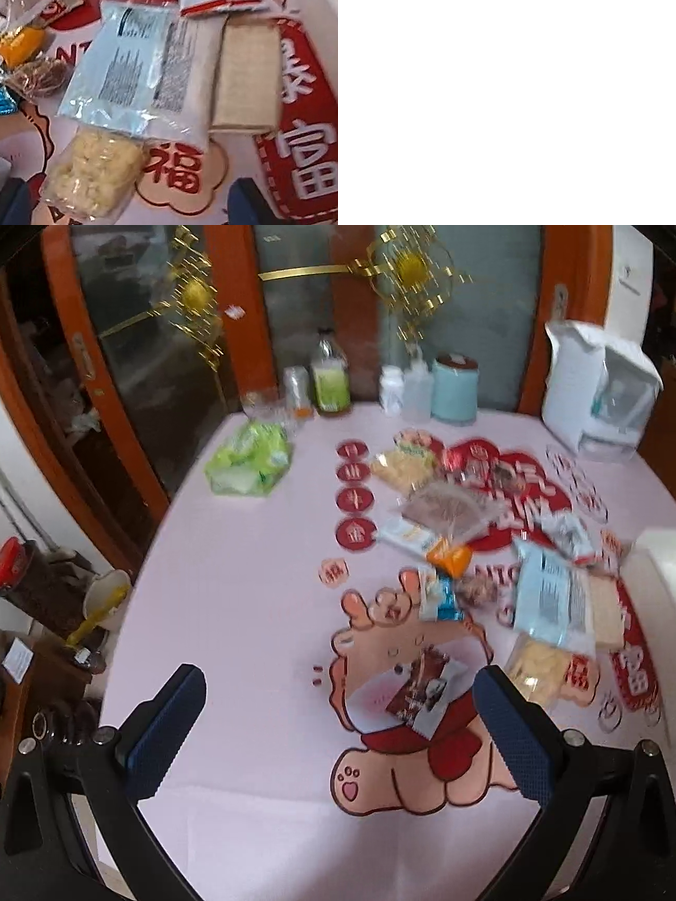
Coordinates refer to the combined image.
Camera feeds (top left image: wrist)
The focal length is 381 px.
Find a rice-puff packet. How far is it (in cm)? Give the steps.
Pixel: (94, 176)
Endpoints: (53, 162), (135, 191)
Apparent size = sqrt((135 - 53)^2 + (191 - 162)^2) = 87 px
Physical size ≈ 7.3 cm
Distance from the camera = focal length * physical size / apparent size = 381 * 7.3 / 87 = 32.0 cm
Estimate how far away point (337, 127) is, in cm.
30.2
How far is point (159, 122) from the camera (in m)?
0.314
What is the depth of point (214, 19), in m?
0.365
